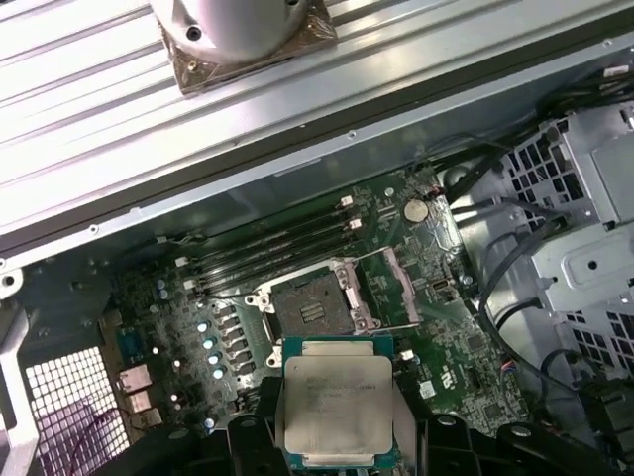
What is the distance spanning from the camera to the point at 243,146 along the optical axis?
0.645 ft

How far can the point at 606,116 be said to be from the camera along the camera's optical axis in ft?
0.86

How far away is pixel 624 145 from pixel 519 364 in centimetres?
18.0

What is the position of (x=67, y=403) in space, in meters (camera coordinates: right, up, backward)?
(-0.160, -0.104, -0.252)

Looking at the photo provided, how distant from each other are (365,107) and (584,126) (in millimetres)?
172

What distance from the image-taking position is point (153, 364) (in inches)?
12.67

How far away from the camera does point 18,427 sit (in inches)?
8.06

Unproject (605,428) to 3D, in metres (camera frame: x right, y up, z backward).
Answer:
(0.197, -0.126, -0.263)

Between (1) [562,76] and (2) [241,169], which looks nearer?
(2) [241,169]

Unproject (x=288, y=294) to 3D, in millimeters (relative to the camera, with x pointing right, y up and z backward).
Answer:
(-22, -44, -336)

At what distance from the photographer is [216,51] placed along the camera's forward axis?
1.167 ft

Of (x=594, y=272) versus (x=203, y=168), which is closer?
(x=203, y=168)

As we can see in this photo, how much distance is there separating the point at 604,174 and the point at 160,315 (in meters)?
0.35

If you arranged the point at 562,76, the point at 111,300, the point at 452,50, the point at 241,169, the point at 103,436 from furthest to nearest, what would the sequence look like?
the point at 452,50 → the point at 111,300 → the point at 103,436 → the point at 562,76 → the point at 241,169

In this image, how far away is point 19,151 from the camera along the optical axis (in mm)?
380

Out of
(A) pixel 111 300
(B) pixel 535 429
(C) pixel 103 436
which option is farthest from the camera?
(A) pixel 111 300

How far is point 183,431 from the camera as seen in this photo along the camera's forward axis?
0.11 m

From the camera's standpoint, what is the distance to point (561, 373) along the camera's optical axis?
0.34 metres

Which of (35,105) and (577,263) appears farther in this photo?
(35,105)

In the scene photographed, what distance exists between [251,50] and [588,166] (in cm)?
28.9

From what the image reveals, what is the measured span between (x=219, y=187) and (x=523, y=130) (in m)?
0.27

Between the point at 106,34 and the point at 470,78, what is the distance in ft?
1.21

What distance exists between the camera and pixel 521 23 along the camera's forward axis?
0.37 m
